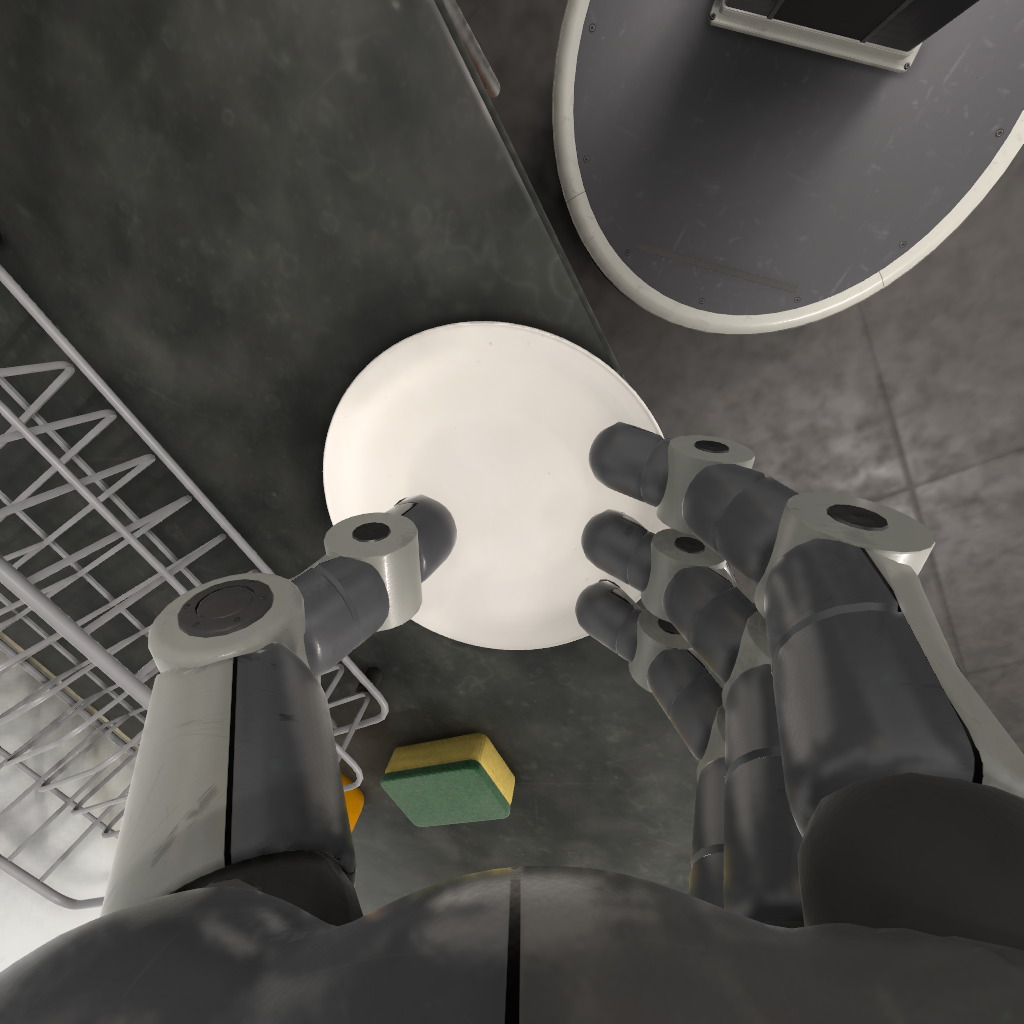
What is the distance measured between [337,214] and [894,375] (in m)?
1.112

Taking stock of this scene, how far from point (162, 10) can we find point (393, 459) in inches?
8.32

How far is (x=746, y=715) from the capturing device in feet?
0.286

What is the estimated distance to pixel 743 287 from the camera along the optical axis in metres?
0.674

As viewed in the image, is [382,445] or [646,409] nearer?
[646,409]

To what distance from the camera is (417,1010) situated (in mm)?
24

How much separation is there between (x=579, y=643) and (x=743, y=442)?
894 mm

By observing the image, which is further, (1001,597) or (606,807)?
(1001,597)

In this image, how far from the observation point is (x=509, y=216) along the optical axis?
0.206 m

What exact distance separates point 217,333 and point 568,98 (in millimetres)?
626

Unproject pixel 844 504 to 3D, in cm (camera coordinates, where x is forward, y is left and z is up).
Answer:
(9.0, -6.5, 0.1)

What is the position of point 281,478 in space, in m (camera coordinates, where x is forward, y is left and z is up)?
(0.293, 0.148, 0.022)

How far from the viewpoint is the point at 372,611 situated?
11.8 cm

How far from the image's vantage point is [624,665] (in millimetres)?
314

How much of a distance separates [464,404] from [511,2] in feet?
3.147

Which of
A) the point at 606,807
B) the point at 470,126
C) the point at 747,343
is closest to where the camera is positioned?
the point at 470,126

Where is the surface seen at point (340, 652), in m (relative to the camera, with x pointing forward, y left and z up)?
(0.112, 0.042, -0.034)

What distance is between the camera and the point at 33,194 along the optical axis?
238 millimetres

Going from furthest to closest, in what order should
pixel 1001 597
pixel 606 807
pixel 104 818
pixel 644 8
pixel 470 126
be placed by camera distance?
pixel 1001 597
pixel 644 8
pixel 104 818
pixel 606 807
pixel 470 126

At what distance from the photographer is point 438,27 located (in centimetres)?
18.1

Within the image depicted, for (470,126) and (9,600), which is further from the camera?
(9,600)

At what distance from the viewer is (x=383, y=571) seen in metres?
0.123

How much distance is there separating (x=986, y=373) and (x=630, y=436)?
3.926 ft
